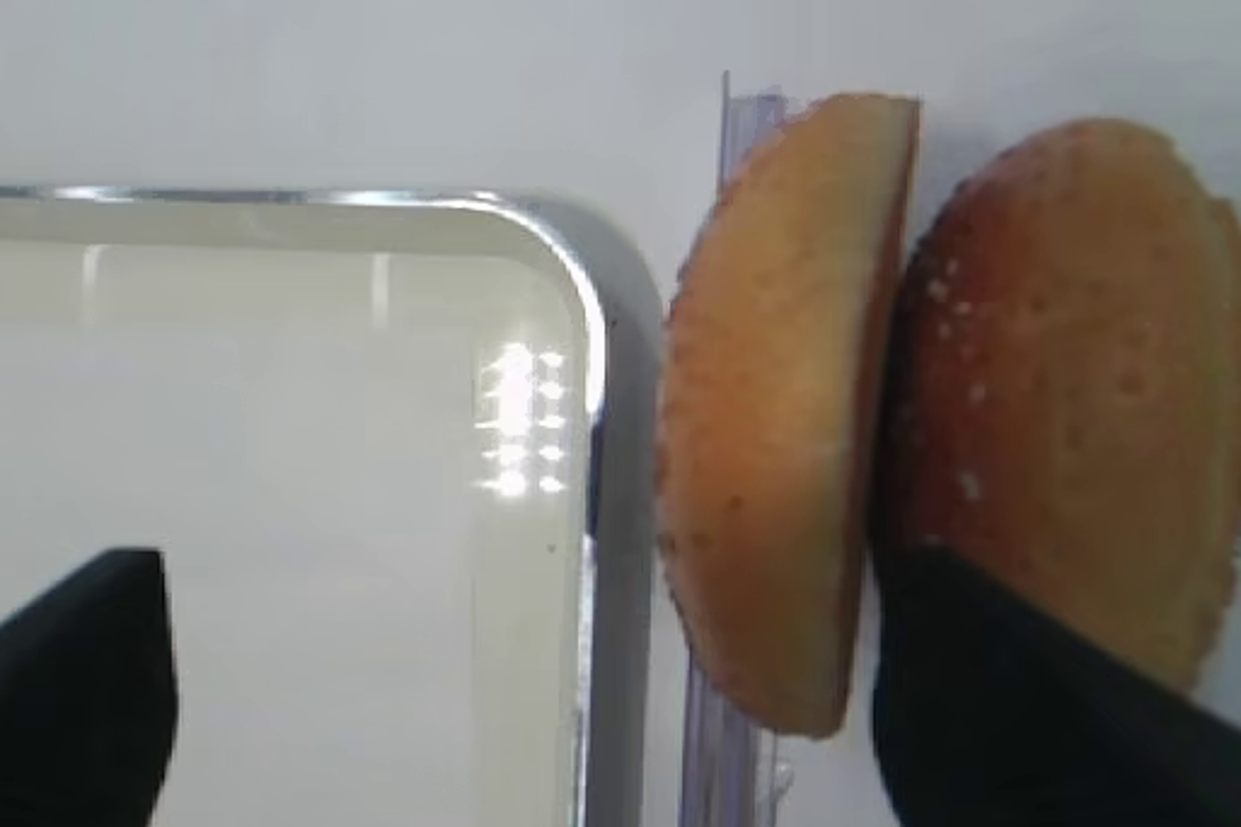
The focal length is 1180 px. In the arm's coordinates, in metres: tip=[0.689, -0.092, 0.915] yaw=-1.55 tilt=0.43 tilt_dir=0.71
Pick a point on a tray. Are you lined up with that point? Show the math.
Tray: pixel (361, 405)
Going straight down, the gripper lands at: (690, 477)
Error right in the picture: about -0.073 m
Error up in the picture: about 0.013 m
Picture right, in the arm's axes = (cos(yaw), sin(yaw)) = (cos(-1.55), sin(-1.55)) = (0.021, -1.000)
Picture up, in the arm's axes = (-sin(yaw), cos(yaw)) = (1.000, 0.021)
Move = error right * picture right + error up * picture up = -0.073 * (0.021, -1.000) + 0.013 * (1.000, 0.021) = (0.011, 0.073) m
New position = tip + move = (0.689, -0.092) + (0.011, 0.073) = (0.700, -0.019) m
Length of the move = sqrt(0.011^2 + 0.073^2) = 0.074 m
Lined up (within 0.02 m)? 0.074 >= 0.02, so no
